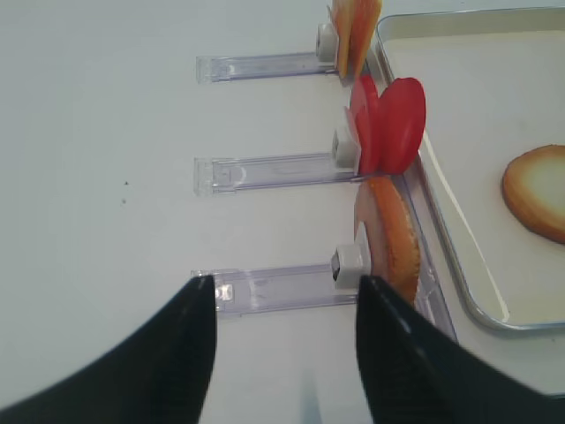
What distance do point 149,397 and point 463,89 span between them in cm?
46.1

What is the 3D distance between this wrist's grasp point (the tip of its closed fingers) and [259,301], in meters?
0.222

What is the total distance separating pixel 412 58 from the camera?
489mm

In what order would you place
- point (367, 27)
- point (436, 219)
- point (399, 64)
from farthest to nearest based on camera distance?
point (399, 64) → point (367, 27) → point (436, 219)

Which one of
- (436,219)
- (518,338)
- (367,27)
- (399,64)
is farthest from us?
(399,64)

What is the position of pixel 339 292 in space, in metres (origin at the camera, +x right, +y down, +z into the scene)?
(0.043, 0.077, 0.332)

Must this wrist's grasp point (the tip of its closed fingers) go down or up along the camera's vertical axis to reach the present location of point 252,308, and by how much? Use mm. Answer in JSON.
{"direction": "down", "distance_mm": 62}

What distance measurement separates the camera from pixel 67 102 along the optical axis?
1.577 ft

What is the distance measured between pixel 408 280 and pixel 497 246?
0.470 ft

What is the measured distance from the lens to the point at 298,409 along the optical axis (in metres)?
0.289

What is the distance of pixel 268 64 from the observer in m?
0.501

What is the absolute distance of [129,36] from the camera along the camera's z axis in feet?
1.781

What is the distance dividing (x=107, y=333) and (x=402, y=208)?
0.237 m

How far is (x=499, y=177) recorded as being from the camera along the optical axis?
385 mm

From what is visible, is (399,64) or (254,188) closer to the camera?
(254,188)

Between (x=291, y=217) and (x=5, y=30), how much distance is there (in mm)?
465

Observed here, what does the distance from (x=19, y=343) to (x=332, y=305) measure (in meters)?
0.239

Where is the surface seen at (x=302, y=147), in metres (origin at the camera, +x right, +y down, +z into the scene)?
(0.019, -0.044, 0.426)

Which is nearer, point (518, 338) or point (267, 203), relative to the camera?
point (518, 338)

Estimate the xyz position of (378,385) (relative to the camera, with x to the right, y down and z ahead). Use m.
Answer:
(0.022, 0.044, 0.099)

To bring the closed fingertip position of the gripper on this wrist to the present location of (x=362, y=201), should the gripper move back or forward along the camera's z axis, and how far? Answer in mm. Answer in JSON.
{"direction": "forward", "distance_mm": 184}

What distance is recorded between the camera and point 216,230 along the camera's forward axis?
0.376 meters

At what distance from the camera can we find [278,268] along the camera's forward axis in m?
0.351

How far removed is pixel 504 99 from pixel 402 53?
122 millimetres

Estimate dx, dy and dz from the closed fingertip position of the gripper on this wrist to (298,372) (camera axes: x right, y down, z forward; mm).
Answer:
(10, 98, 182)

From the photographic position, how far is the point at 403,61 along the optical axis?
19.19 inches

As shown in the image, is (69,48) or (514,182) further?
(69,48)
